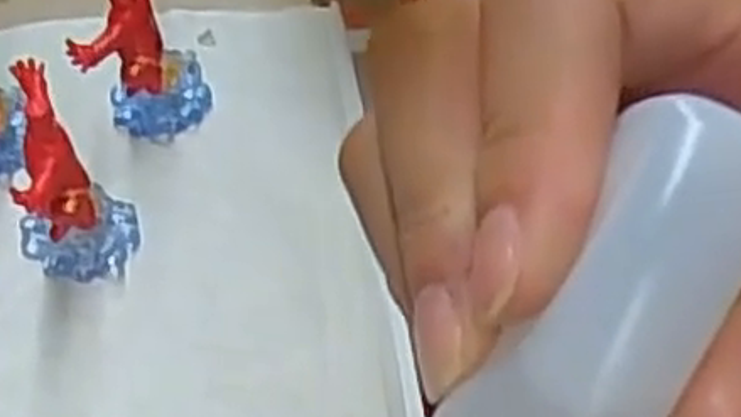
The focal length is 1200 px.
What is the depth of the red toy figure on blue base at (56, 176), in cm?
31.8
